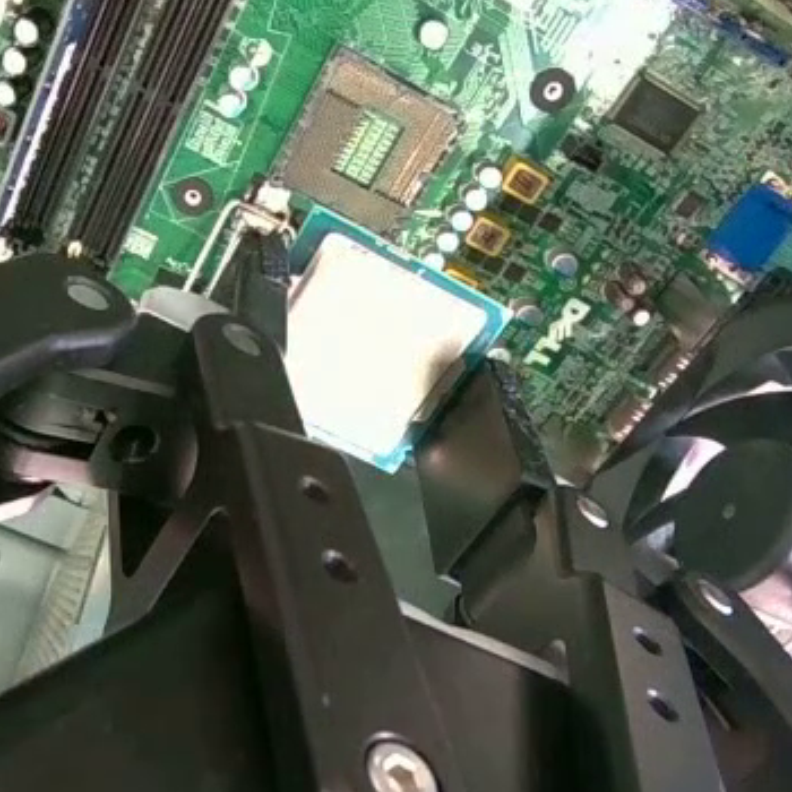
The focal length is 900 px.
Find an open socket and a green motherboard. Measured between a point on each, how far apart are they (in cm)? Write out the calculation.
Open socket: pixel (376, 134), depth ≈ 25.1 cm
Green motherboard: pixel (643, 23), depth ≈ 23.8 cm
Gap in the image plane ≈ 7.5 cm
Depth gap = 25.1 − 23.8 = 1.3 cm
Total distance = √(gap in the image plane² + depth gap²) = √(7.5² + 1.3²) = 7.6 cm
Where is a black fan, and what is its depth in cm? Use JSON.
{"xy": [779, 501], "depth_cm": 19.1}
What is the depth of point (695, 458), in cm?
23.3
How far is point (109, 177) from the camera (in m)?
0.256
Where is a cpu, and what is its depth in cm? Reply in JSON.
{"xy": [383, 340], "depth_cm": 14.9}
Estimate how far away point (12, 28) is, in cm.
23.2
